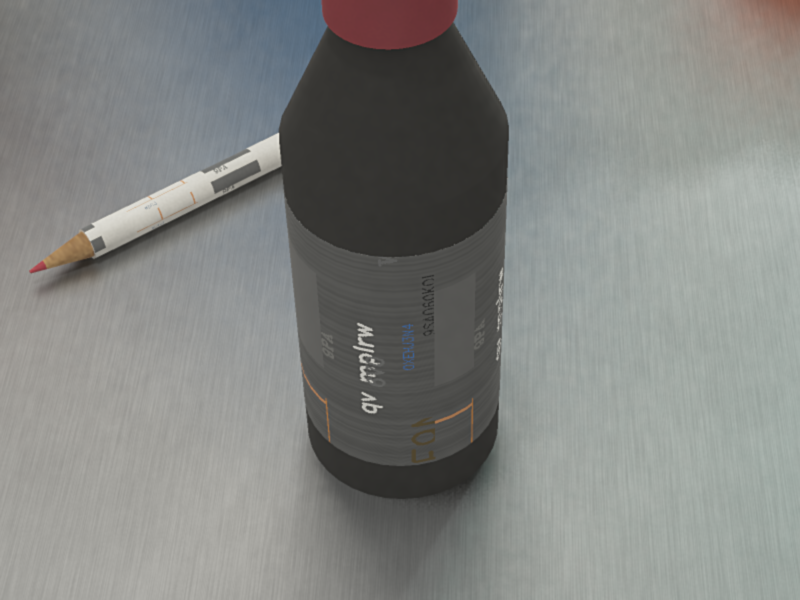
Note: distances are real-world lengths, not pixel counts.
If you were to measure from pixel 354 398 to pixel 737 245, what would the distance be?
0.155m

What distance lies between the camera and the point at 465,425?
1.404 feet

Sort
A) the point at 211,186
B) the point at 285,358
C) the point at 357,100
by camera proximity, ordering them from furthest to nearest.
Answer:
the point at 211,186
the point at 285,358
the point at 357,100

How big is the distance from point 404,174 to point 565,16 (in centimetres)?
24.9

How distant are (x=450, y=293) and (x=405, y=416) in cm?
4.4

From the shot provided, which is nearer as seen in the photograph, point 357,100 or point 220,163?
point 357,100

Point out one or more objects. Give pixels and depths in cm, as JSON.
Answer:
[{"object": "pen", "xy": [167, 204], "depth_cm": 51.2}]

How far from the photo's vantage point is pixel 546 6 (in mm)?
593

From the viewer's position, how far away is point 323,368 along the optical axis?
415 millimetres

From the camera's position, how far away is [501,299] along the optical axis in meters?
0.414

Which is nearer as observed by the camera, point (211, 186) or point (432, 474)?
point (432, 474)

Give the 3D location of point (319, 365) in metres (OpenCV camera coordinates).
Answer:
(-0.021, 0.017, 0.415)

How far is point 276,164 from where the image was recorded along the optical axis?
1.738 ft

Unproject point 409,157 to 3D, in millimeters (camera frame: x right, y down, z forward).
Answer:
(2, -32, 357)

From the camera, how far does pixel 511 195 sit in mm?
524

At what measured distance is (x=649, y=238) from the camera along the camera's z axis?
1.671 ft

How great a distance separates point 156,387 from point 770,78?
0.798ft

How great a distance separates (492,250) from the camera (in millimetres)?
390
